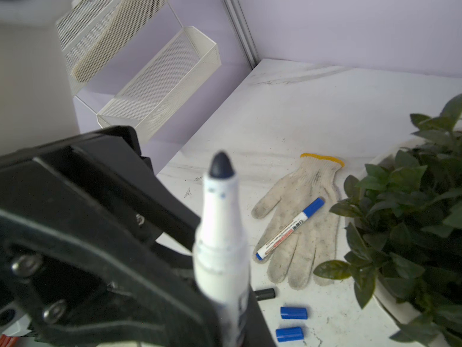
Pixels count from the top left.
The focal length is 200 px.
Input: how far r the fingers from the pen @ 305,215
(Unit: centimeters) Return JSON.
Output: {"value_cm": 27.2}
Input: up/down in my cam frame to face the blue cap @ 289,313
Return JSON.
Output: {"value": "down"}
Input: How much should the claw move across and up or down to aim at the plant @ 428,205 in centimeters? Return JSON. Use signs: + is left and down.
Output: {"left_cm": -13.4, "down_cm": -1.3}
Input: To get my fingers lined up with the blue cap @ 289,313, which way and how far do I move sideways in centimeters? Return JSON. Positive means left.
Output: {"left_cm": -9.8}
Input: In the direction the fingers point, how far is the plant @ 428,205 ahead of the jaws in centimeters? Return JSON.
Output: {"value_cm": 4.2}
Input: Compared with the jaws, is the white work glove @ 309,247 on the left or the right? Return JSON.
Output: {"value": "right"}
